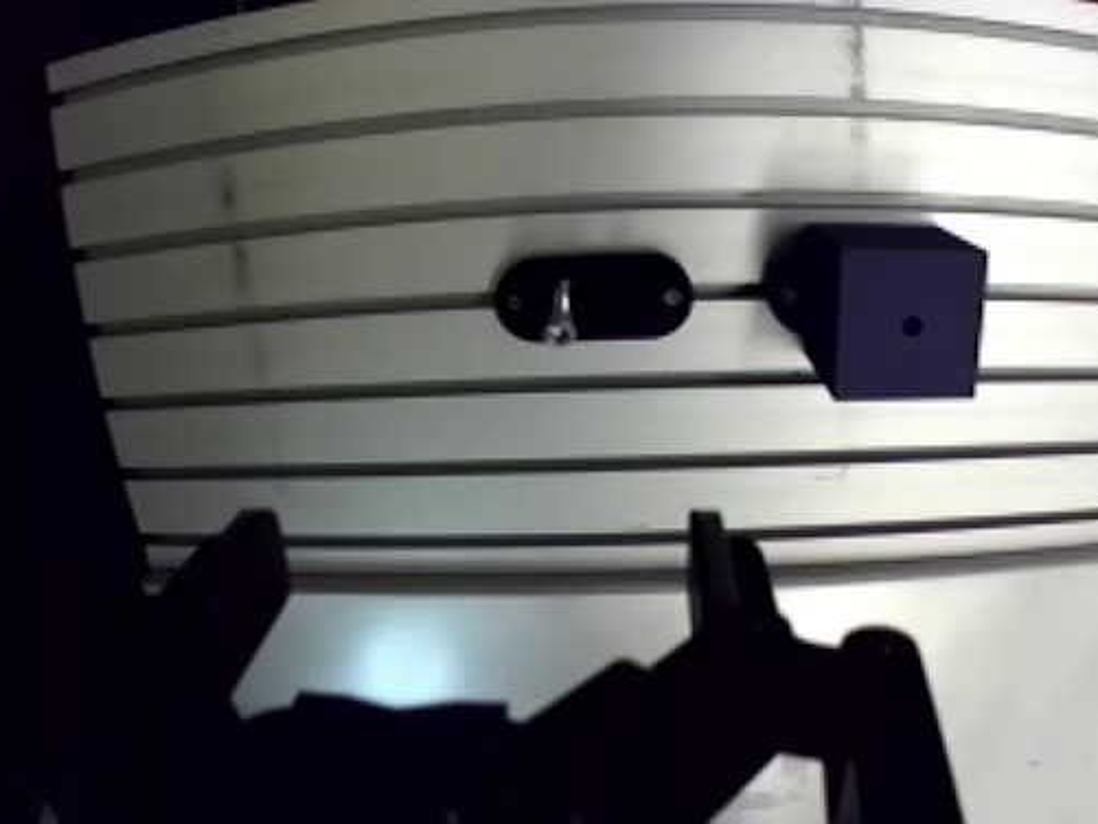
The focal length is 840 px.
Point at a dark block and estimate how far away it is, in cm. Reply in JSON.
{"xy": [877, 288], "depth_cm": 37.3}
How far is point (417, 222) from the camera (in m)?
0.431
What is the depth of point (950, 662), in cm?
53.4
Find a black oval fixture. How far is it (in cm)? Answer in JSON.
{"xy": [597, 296], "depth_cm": 43.1}
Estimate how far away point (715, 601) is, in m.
0.132
